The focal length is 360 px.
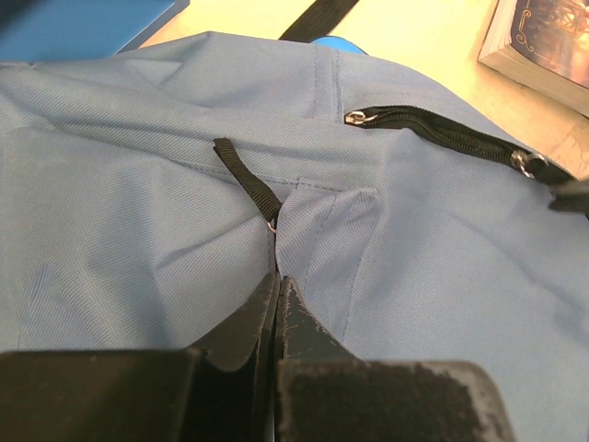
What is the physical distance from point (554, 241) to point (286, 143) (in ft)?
0.591

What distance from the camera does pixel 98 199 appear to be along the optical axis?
168mm

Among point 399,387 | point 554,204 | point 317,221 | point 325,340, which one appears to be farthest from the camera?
point 554,204

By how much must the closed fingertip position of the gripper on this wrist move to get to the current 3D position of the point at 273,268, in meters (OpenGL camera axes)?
(-0.005, 0.003, -0.024)

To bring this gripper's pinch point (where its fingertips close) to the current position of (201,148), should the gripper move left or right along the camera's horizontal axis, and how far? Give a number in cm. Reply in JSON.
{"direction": "left", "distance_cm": 4.2}

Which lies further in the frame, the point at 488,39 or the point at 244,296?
the point at 488,39

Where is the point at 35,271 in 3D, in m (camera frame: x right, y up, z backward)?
(-0.123, -0.022, -0.165)

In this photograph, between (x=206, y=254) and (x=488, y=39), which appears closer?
(x=206, y=254)

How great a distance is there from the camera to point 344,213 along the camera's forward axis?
0.572ft

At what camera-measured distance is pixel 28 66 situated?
19.0cm

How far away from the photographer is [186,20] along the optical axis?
26.3 centimetres

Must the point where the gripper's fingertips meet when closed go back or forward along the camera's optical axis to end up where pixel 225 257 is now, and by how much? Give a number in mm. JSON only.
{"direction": "forward", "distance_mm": 25}

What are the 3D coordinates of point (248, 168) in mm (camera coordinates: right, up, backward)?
(-26, 27, -178)

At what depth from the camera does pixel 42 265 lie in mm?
165

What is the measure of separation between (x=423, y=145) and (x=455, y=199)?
0.039m

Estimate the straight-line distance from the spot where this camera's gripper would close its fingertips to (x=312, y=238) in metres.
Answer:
0.028

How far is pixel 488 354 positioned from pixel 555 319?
0.050 metres

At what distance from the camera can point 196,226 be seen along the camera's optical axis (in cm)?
17.6

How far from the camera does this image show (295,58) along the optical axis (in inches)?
8.20

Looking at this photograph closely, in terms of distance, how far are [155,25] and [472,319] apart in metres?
0.290

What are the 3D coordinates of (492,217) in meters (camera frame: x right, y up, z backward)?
(0.119, 0.004, -0.221)

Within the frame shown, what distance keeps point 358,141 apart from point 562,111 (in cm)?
23.5

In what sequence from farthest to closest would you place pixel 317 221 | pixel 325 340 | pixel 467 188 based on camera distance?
pixel 467 188 > pixel 317 221 > pixel 325 340

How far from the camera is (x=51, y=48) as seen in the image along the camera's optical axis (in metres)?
0.240

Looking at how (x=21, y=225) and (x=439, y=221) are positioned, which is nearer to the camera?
(x=21, y=225)

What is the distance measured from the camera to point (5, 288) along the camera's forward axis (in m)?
0.165

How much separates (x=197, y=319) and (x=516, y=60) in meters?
0.294
